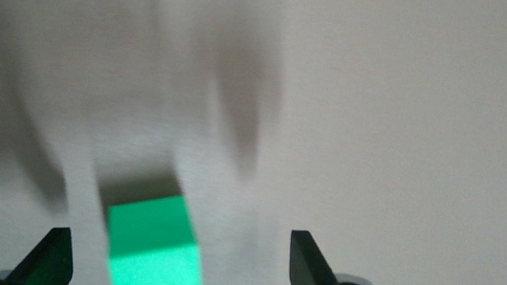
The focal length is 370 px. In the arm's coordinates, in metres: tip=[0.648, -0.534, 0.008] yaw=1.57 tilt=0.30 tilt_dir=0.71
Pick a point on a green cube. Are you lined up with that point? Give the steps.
Green cube: at (155, 254)
Spot straight below the gripper: (182, 253)
Error right in the image ≈ -0.012 m
Error up in the image ≈ 0.022 m
Image right, in the arm's axes = (cos(yaw), sin(yaw)) = (cos(1.57), sin(1.57)) = (0.001, 1.000)
Image up, in the arm's axes = (-sin(yaw), cos(yaw)) = (-1.000, 0.001)
Move = error right * image right + error up * image up = -0.012 * (0.001, 1.000) + 0.022 * (-1.000, 0.001) = (-0.022, -0.012) m
Target = tip + move = (0.648, -0.534) + (-0.022, -0.012) = (0.626, -0.546) m
Length of the move = sqrt((-0.022)^2 + (-0.012)^2) = 0.025 m
Lined up (within 0.02 m)? 0.025 >= 0.02, so no
